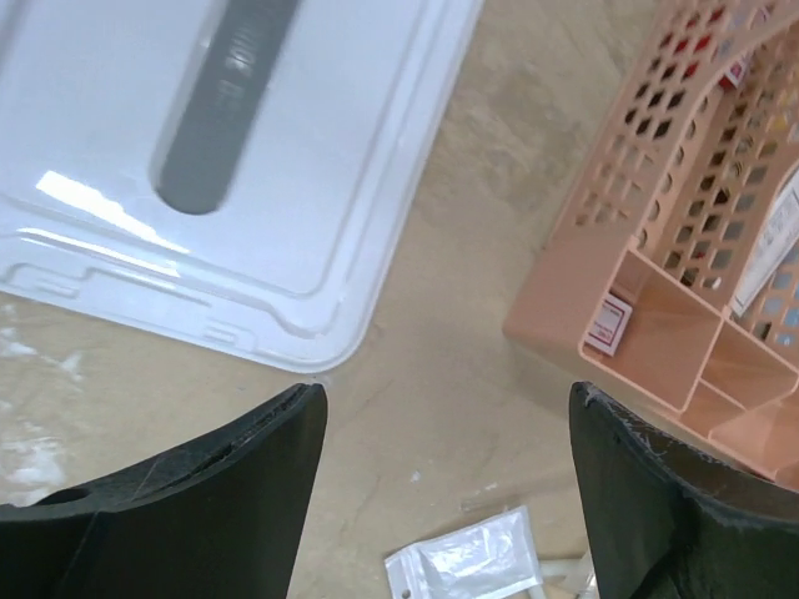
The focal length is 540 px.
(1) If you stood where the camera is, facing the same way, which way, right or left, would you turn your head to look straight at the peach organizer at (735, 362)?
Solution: right
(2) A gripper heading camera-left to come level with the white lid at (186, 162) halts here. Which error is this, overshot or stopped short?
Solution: stopped short
